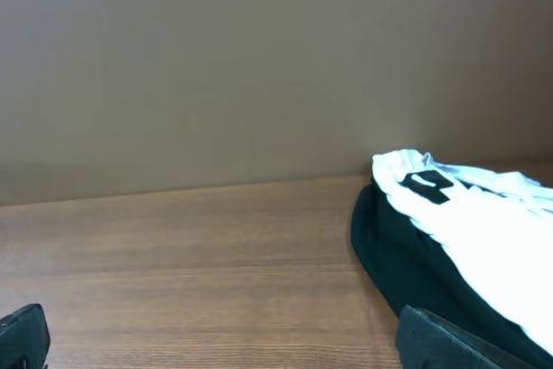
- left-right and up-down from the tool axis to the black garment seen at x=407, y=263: 18.1 centimeters to the right, 15.2 centimeters down
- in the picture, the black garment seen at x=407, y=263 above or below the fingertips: above
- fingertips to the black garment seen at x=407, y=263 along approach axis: 23.8 centimeters
